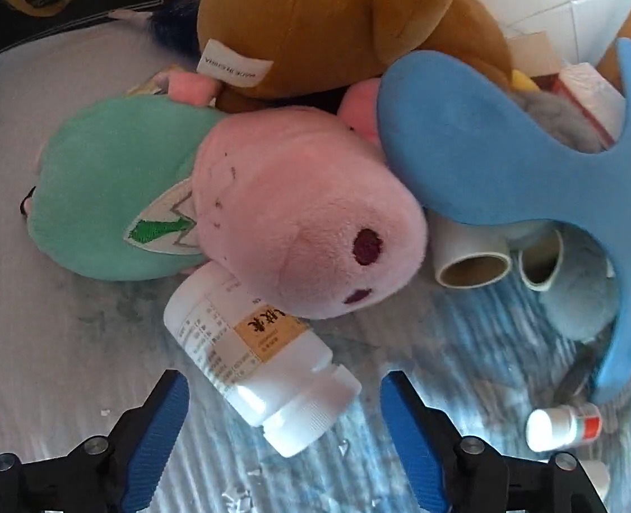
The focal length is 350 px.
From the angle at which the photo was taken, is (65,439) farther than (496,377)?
No

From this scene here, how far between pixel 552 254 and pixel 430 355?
0.328 feet

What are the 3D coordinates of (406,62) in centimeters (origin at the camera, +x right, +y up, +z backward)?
(2.7, 5.5, -8.5)

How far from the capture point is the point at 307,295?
0.079 m

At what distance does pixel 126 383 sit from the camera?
140 mm

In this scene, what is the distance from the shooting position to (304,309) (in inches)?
3.22

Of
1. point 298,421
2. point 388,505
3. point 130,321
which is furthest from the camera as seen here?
point 130,321

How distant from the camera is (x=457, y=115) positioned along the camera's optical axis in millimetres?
90

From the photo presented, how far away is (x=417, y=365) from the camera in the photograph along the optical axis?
0.168 metres

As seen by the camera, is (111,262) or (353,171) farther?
(111,262)

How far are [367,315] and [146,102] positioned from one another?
5.75 inches

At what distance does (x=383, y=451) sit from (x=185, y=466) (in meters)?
0.094

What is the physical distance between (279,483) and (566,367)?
0.198 metres

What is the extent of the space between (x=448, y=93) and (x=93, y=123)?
0.442 feet

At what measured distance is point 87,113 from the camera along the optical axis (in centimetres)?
11.8

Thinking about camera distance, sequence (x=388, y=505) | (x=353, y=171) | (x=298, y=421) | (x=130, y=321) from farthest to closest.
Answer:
(x=130, y=321) → (x=388, y=505) → (x=298, y=421) → (x=353, y=171)

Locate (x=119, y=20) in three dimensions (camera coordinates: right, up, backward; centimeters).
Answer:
(-22.8, 29.8, -29.8)

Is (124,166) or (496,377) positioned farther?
(496,377)

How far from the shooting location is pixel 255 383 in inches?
4.52

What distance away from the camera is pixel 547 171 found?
4.17 inches

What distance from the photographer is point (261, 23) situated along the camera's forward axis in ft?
0.334

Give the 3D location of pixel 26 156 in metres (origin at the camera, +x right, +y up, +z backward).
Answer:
(-0.223, 0.086, -0.192)

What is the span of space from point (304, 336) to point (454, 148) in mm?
85
